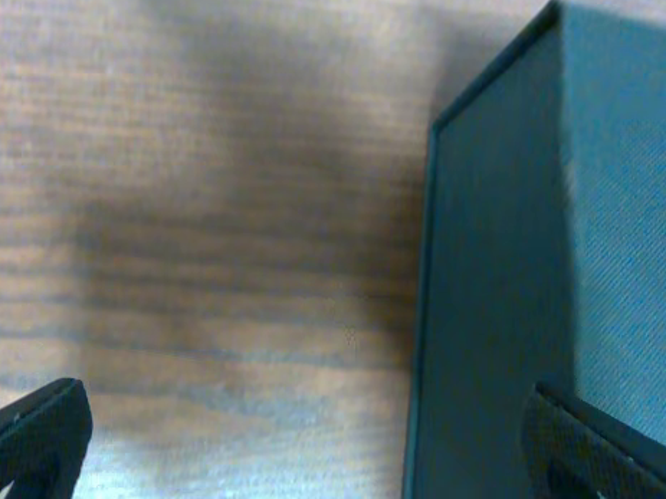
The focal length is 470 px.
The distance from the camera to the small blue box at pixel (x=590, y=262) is 107 mm.
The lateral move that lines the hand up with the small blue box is 67 mm right.
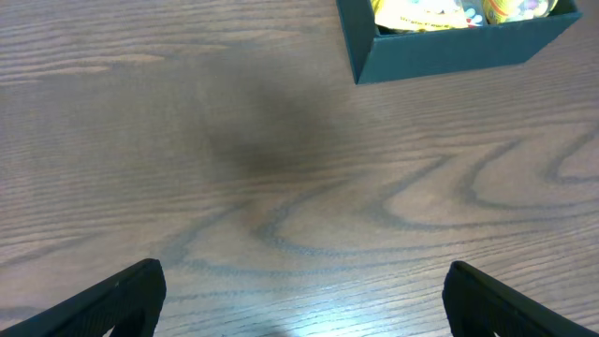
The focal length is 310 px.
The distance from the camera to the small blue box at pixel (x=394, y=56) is 291 mm.
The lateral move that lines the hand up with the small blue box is 89 mm right.
